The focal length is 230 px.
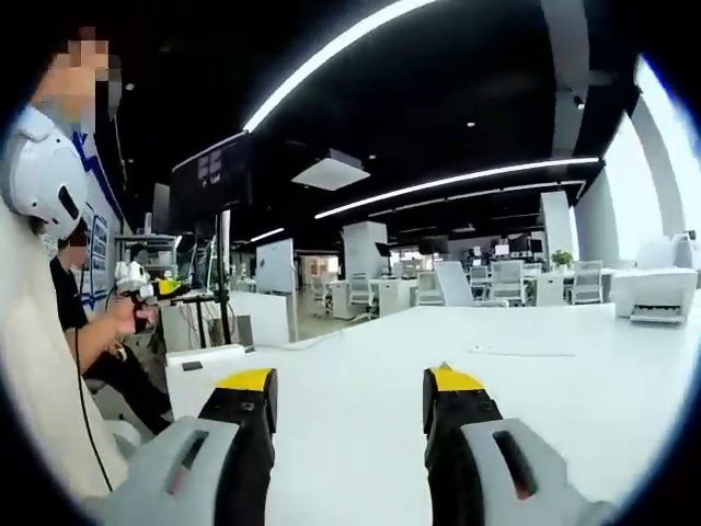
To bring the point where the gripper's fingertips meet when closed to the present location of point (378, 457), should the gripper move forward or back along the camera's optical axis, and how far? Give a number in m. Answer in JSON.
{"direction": "forward", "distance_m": 0.060}

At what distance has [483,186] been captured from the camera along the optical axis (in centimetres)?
418.8

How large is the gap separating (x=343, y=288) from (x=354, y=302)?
0.439 m

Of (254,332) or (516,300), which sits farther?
(516,300)

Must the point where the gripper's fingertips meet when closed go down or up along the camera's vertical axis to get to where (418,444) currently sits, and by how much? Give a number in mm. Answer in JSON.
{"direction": "down", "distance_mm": 152}

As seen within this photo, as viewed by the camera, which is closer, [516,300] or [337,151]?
[516,300]

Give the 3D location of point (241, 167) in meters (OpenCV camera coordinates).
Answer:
(-0.468, -0.431, 0.853)

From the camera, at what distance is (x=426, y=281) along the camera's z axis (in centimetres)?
358.5

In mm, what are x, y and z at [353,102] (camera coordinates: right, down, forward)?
(36, -1819, 2087)

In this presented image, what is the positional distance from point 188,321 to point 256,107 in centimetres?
207.3

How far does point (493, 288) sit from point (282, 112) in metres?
3.401

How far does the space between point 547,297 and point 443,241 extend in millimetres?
2307

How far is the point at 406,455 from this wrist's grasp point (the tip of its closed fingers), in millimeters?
171

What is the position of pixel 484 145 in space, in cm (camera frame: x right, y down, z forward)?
(205.8, -186.0, 273.3)

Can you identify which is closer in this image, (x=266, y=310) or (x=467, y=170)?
(x=266, y=310)

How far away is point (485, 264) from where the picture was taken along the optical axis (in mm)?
4738

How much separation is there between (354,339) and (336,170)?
3095 mm

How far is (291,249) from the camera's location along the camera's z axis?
8.202 feet

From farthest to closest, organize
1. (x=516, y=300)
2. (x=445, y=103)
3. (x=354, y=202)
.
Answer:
(x=354, y=202) > (x=516, y=300) > (x=445, y=103)

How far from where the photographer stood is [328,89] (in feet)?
6.075

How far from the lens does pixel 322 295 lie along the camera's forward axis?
5053 millimetres

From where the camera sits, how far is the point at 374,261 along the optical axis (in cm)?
504.1

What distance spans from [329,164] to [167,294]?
3.125 meters

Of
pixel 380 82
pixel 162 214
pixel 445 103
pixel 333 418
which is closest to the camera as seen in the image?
pixel 333 418

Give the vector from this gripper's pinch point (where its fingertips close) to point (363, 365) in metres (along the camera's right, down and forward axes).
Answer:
(0.018, 0.164, 0.352)

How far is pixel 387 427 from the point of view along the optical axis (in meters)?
0.245

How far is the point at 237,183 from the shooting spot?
86.7cm
